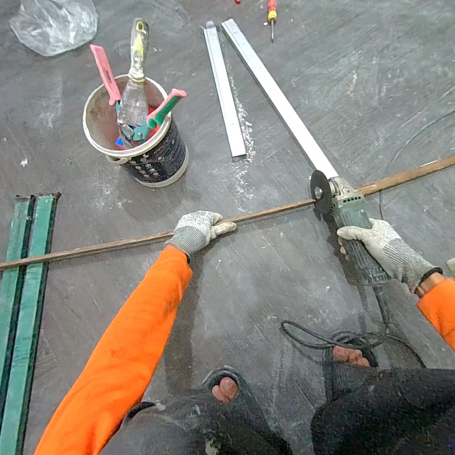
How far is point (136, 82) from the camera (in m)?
0.425
